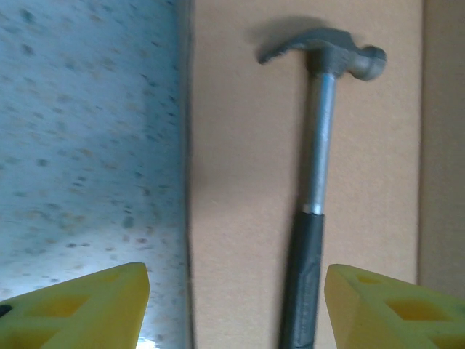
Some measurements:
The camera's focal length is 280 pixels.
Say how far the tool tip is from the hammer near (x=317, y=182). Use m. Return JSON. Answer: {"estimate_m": 0.075}
